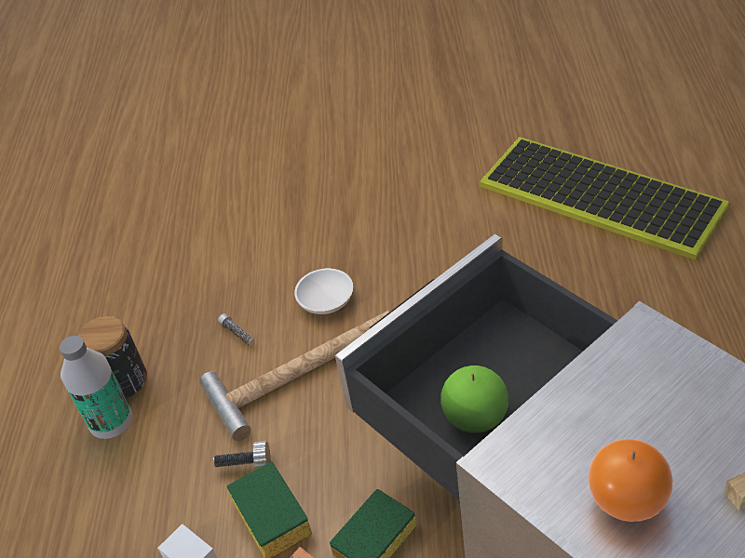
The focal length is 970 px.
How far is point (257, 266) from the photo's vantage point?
148.8 cm

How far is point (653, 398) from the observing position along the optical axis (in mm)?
959

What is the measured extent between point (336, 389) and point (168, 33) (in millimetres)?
1043

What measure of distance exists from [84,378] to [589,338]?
0.621m

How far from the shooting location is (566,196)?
1497 millimetres

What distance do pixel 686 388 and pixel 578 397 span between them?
10.7 cm

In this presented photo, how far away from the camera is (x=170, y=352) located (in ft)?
4.541

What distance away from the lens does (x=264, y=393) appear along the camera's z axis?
1297 millimetres

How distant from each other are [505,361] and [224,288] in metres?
0.501

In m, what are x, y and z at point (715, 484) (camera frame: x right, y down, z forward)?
(0.314, 0.189, 0.884)

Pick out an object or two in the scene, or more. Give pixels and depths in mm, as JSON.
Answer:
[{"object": "keyboard", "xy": [607, 196], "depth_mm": 1482}, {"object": "bottle", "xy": [94, 389], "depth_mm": 1219}]

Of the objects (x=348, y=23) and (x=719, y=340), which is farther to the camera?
(x=348, y=23)

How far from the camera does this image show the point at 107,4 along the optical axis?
213.1 cm

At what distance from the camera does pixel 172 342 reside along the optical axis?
4.581 ft

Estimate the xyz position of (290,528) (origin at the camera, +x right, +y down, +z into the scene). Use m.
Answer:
(-0.096, 0.290, 1.119)

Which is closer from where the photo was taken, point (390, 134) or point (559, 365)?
point (559, 365)

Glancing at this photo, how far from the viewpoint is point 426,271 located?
1.439 m

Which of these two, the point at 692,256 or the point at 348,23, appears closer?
the point at 692,256
